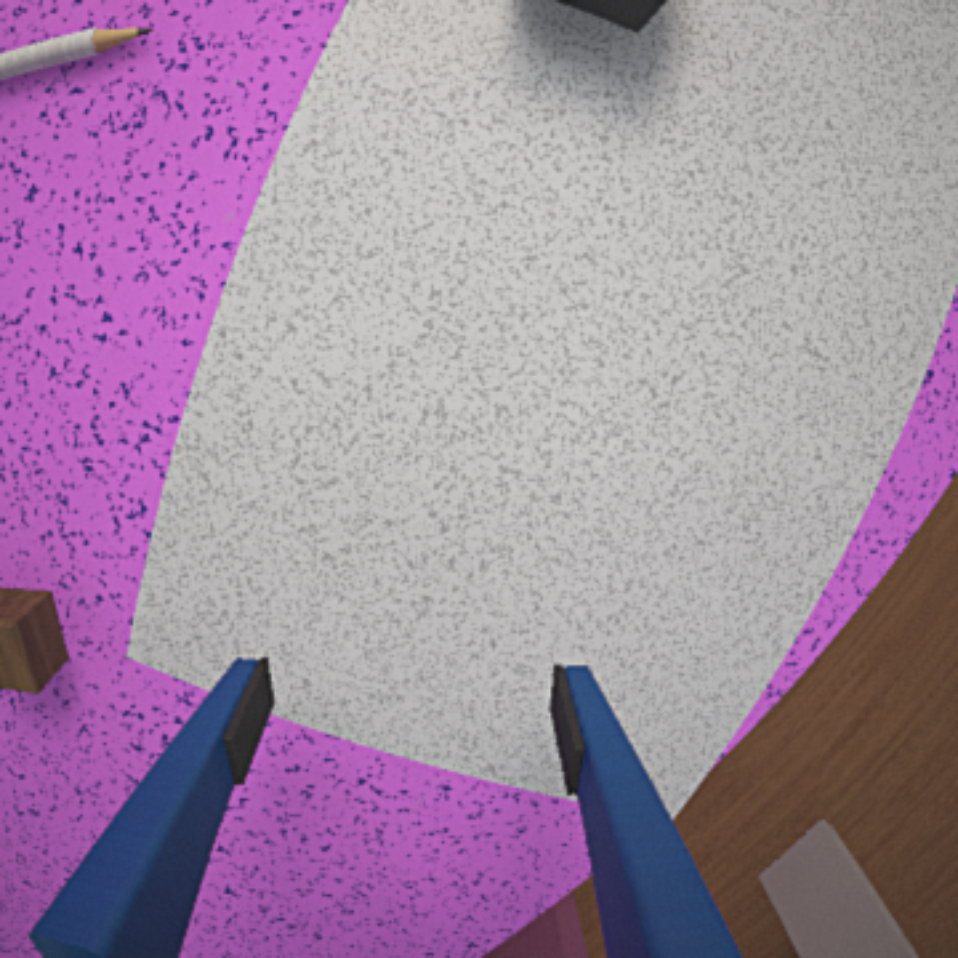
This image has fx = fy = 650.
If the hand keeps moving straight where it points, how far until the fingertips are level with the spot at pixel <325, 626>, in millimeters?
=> 49 millimeters
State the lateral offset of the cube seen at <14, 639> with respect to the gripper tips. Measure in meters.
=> left 0.133 meters
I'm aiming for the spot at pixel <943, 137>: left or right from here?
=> right
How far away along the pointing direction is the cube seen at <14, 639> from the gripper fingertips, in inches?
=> 0.7 inches
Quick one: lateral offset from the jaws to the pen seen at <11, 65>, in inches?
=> left 5.1 inches
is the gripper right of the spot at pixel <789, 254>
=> nope
